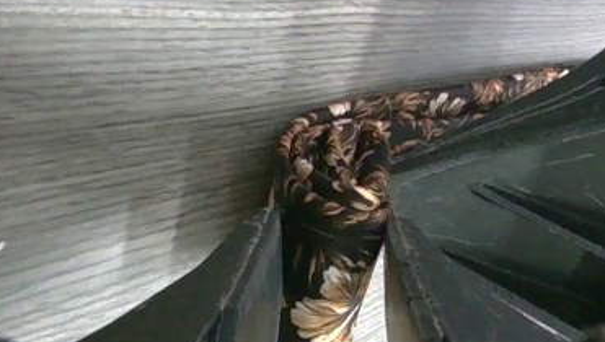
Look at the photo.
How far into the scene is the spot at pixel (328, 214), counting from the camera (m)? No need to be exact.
0.15 m.
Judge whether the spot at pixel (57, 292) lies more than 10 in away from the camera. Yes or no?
No.
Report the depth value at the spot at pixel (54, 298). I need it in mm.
The depth is 145 mm.
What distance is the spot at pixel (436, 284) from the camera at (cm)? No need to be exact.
10 cm or so.
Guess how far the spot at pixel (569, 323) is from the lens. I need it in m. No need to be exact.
Roughly 0.17 m from the viewpoint.
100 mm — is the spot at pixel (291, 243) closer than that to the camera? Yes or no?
No.
